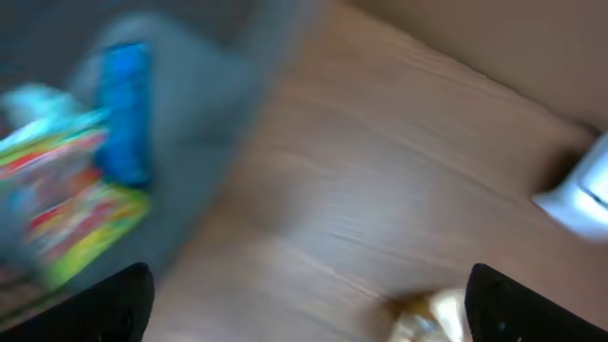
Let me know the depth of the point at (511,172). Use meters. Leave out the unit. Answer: 0.486
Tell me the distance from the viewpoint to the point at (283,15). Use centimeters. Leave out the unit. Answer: 47.9
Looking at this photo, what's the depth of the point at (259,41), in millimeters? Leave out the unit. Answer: 468
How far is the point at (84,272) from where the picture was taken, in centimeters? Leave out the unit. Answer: 37.0
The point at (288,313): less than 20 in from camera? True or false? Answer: true
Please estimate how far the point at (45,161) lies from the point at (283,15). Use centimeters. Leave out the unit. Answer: 37.3
